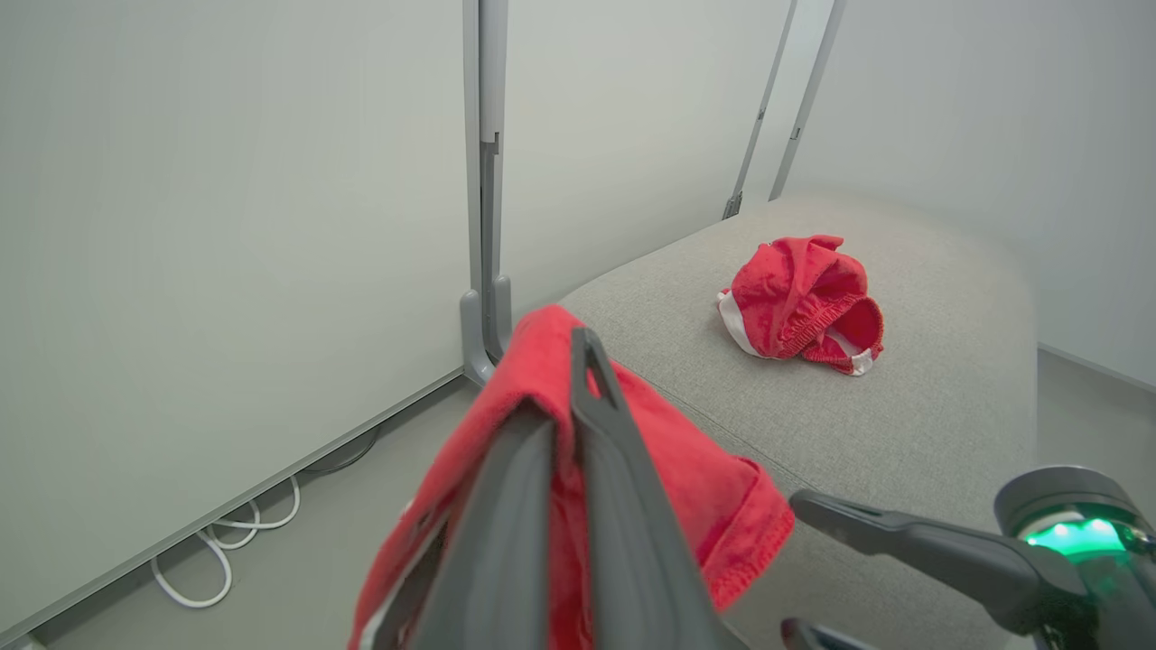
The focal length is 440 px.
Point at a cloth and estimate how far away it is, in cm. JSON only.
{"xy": [797, 308], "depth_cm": 43.6}
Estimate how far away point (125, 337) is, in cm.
42.6
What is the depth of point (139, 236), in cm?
40.4
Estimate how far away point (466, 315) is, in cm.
80.0
